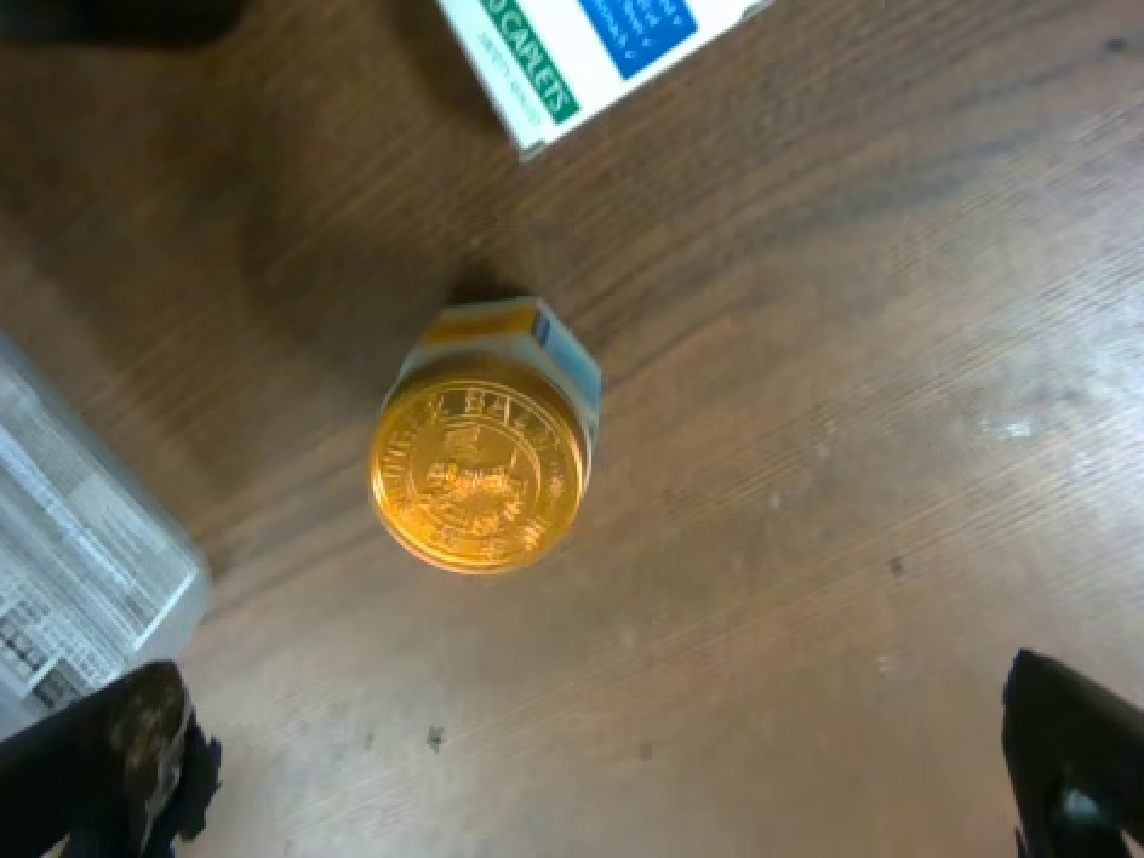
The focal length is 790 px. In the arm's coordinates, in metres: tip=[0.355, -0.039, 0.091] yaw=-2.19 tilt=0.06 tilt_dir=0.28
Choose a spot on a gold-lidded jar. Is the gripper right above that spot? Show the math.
Gold-lidded jar: at (490, 413)
Spot straight below the gripper: (582, 510)
Error right in the picture ~ -0.016 m
Error up in the picture ~ 0.018 m
Picture right, in the arm's axes = (cos(yaw), sin(yaw)) = (cos(-2.19), sin(-2.19)) = (-0.580, -0.814)
Picture up, in the arm's axes = (-sin(yaw), cos(yaw)) = (0.814, -0.580)
Move = error right * picture right + error up * picture up = -0.016 * (-0.580, -0.814) + 0.018 * (0.814, -0.580) = (0.024, 0.003) m
Goal = tip + move = (0.355, -0.039) + (0.024, 0.003) = (0.379, -0.036) m
Distance to move = sqrt(0.024**2 + 0.003**2) = 0.024 m
Lined up (within 0.02 m)? 0.024 >= 0.02, so no
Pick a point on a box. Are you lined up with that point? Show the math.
Box: at (565, 44)
Spot straight below the gripper: (582, 510)
Error right in the picture ~ -0.004 m
Error up in the picture ~ 0.077 m
Picture right, in the arm's axes = (cos(yaw), sin(yaw)) = (cos(-2.19), sin(-2.19)) = (-0.580, -0.814)
Picture up, in the arm's axes = (-sin(yaw), cos(yaw)) = (0.814, -0.580)
Move = error right * picture right + error up * picture up = -0.004 * (-0.580, -0.814) + 0.077 * (0.814, -0.580) = (0.065, -0.041) m
Goal = tip + move = (0.355, -0.039) + (0.065, -0.041) = (0.420, -0.080) m
Distance to move = sqrt(0.065**2 + (-0.041)**2) = 0.077 m
Lined up (within 0.02 m)? 0.077 >= 0.02, so no
